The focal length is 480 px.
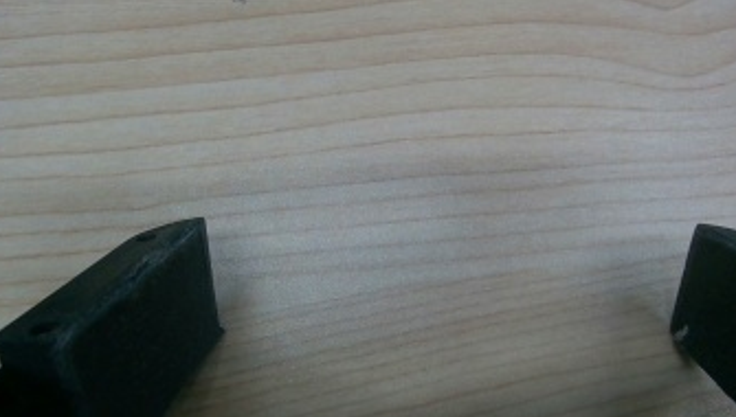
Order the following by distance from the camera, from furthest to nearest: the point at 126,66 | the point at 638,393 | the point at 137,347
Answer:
1. the point at 126,66
2. the point at 638,393
3. the point at 137,347

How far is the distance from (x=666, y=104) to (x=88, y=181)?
14.3 centimetres

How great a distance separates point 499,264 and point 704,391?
0.046 metres

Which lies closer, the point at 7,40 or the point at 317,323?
the point at 317,323

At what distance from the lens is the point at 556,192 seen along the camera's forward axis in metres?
0.108

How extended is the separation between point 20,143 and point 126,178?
0.096 feet

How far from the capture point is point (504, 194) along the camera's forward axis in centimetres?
10.8

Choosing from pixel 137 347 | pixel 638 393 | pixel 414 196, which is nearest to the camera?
pixel 137 347

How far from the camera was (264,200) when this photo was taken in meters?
0.110

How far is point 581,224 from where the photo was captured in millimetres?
104

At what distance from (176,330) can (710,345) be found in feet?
0.284

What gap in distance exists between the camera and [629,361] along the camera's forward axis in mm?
91

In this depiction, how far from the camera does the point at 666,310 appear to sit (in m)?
0.095

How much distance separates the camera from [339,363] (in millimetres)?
94

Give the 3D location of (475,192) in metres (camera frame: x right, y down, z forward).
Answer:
(0.025, -0.004, 0.109)

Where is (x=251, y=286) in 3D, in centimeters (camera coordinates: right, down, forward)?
(-2.4, 1.7, 10.2)

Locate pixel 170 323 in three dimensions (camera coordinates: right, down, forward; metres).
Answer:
(-0.030, 0.017, 0.073)

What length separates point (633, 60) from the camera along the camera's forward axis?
124 millimetres

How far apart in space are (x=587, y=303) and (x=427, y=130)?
5.4cm

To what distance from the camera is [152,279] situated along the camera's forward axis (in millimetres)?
69

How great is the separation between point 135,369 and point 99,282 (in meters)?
0.013

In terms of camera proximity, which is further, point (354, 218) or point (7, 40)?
point (7, 40)
